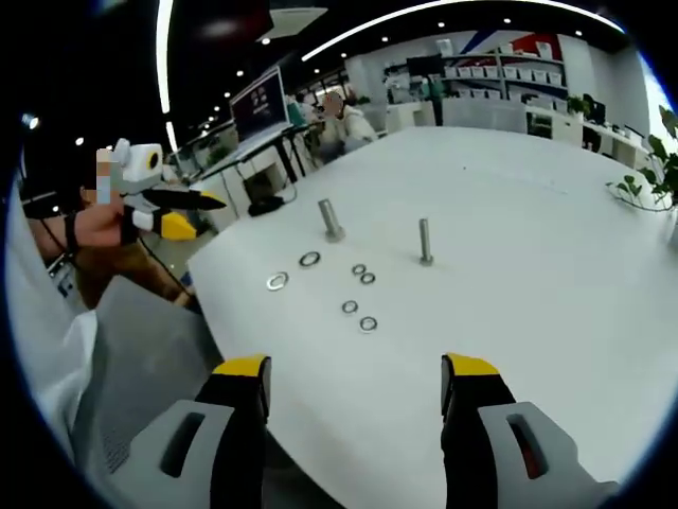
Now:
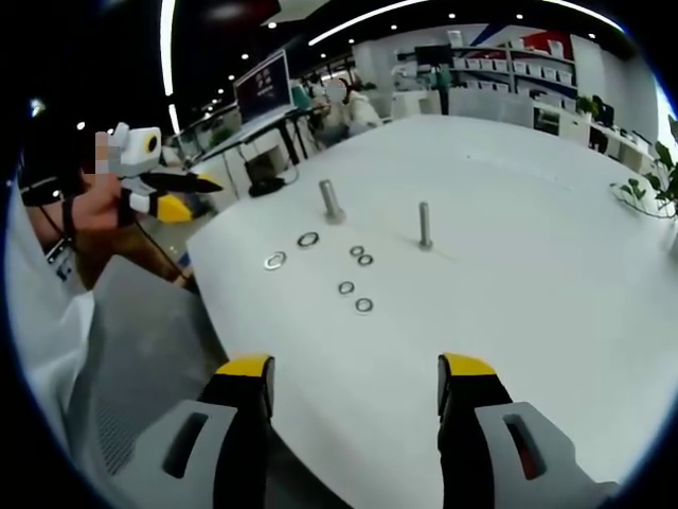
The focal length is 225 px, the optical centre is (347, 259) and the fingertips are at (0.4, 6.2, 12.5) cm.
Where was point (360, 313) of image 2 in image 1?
[364, 332]
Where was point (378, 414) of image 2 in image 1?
[382, 426]
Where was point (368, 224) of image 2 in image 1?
[368, 241]
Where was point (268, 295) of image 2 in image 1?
[272, 315]
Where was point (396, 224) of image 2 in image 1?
[397, 241]
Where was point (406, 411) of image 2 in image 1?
[409, 421]
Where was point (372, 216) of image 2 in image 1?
[372, 234]
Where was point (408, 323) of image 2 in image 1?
[412, 340]
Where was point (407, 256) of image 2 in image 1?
[408, 272]
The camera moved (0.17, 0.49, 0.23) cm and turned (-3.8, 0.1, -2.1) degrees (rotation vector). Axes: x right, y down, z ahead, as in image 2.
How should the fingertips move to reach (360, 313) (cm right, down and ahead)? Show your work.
Match in image 1: (364, 332)
Lens distortion: small
Without the rotation = (364, 332) rotated by (3.8, -0.1, 2.1) degrees = (361, 316)
Shift in y = 316 - 313 = 3 px, too small to triangulate
Depth by eye ~ 22.1 cm
Right of the camera ~ 1.3 cm
Down from the camera ~ 5.5 cm
Offset = (right, down, depth) - fingertips = (1.3, 5.5, 22.1) - (0.4, 6.2, 12.5) = (0.9, -0.7, 9.6) cm
Between the fingers? no
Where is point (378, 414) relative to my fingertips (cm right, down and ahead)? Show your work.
Match in image 1: (382, 426)
Lens distortion: too large to triangulate
Depth by eye ~ 14.5 cm
Right of the camera ~ 2.5 cm
Down from the camera ~ 12.2 cm
Offset = (right, down, depth) - fingertips = (2.5, 12.2, 14.5) - (0.4, 6.2, 12.5) = (2.1, 6.0, 2.0) cm
Between the fingers? no
